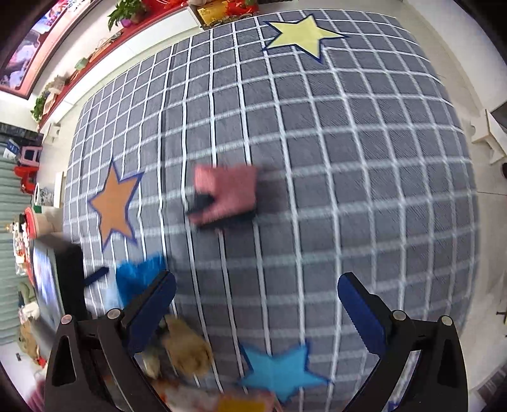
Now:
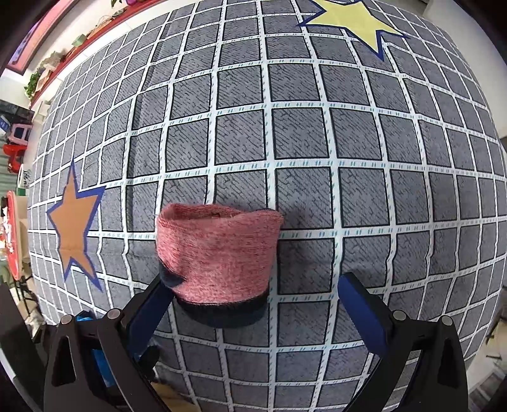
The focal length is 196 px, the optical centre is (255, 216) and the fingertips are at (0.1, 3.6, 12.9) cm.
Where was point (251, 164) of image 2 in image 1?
[235, 142]
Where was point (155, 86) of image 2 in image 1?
[174, 105]
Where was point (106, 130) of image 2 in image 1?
[141, 134]
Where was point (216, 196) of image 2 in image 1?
[218, 163]
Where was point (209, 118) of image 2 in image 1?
[210, 121]
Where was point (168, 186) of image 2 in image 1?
[188, 161]
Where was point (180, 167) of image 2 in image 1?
[195, 150]
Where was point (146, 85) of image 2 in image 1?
[166, 103]
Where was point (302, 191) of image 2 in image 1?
[265, 154]
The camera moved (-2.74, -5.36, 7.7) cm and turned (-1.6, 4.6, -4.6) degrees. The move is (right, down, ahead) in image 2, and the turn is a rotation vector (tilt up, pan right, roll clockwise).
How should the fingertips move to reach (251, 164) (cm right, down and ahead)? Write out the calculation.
In image 1: (235, 142)
Lens distortion: too large to triangulate
Estimated depth ≈ 11.6 cm
Right of the camera = (x - centre x) · depth / focal length = (251 - 255) · 11.6 / 196 = -0.2 cm
Down from the camera = (y - centre y) · depth / focal length = (164 - 216) · 11.6 / 196 = -3.1 cm
Offset = (right, down, depth) - fingertips = (-0.2, -3.1, 11.6) - (0.1, 3.6, 12.9) = (-0.3, -6.7, -1.3) cm
Is that point where the fingertips would close? no
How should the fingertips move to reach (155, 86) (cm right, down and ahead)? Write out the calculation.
In image 1: (174, 105)
Lens distortion: too large to triangulate
Estimated depth ≈ 12.7 cm
Right of the camera ≈ -8.8 cm
Down from the camera ≈ -11.4 cm
Offset = (right, down, depth) - fingertips = (-8.8, -11.4, 12.7) - (0.1, 3.6, 12.9) = (-8.9, -15.0, -0.2) cm
Is that point where the fingertips would close? no
